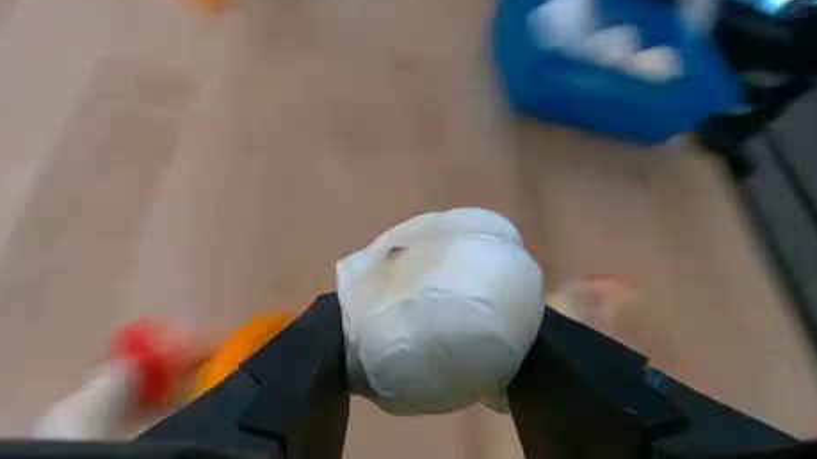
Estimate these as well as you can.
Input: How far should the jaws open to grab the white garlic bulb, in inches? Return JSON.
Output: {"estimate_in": 1.2}
